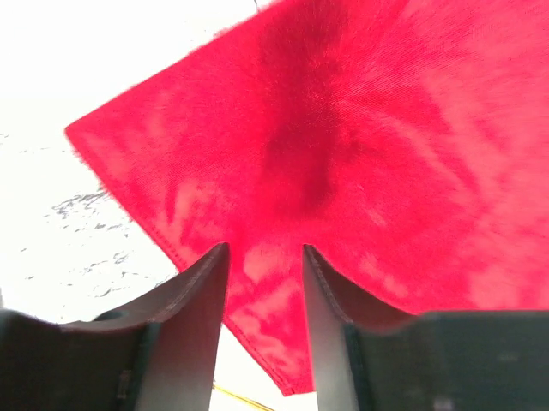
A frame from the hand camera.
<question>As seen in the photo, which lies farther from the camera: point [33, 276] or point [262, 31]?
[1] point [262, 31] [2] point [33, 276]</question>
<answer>2</answer>
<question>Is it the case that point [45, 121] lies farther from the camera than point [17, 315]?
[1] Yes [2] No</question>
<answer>1</answer>
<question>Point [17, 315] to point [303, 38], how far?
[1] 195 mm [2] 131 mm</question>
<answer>2</answer>
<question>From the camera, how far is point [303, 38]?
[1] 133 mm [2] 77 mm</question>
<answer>1</answer>
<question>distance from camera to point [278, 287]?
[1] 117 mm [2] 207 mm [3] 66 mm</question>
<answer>2</answer>
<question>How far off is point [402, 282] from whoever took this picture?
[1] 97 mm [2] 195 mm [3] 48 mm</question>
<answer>2</answer>
